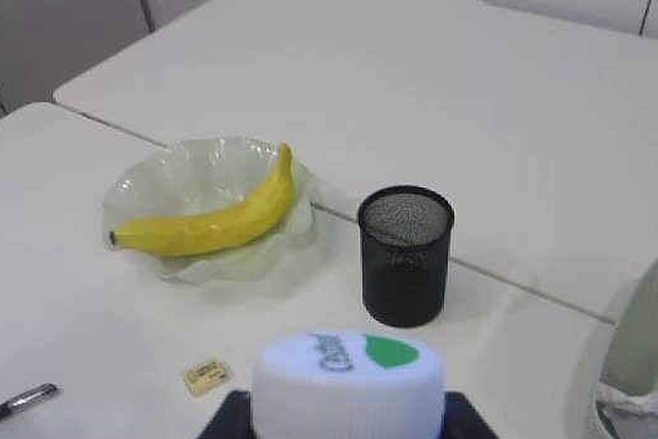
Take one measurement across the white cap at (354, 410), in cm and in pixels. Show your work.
Physical span ≈ 3.1 cm
Edge pixels: (253, 410), (443, 410)
Span in the image = 443 - 253 = 190 px
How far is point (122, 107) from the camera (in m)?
0.882
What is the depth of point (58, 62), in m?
1.533
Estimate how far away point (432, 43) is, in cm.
97.3
